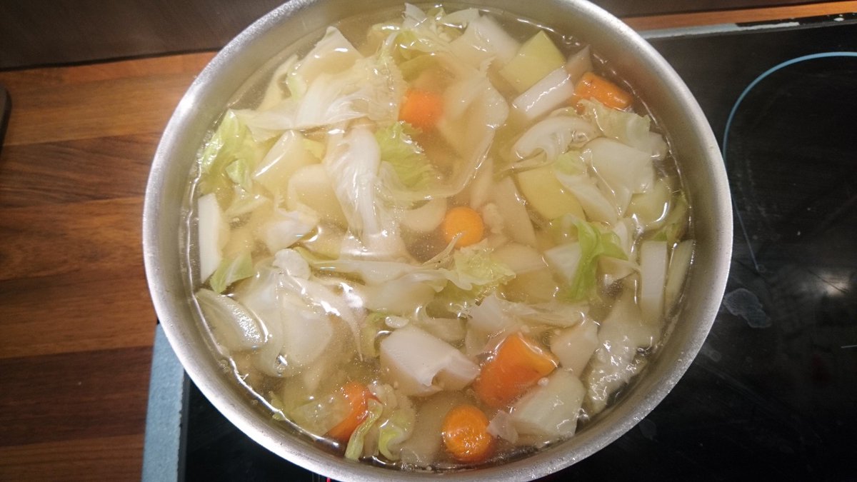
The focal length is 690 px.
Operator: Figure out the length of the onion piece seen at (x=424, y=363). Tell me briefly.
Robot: The longest side of the onion piece seen at (x=424, y=363) is approximately 40 mm.
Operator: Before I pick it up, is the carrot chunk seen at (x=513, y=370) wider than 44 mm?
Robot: no
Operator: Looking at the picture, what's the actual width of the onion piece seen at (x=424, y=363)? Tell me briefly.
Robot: Width-wise, the onion piece seen at (x=424, y=363) comes in at 25 mm.
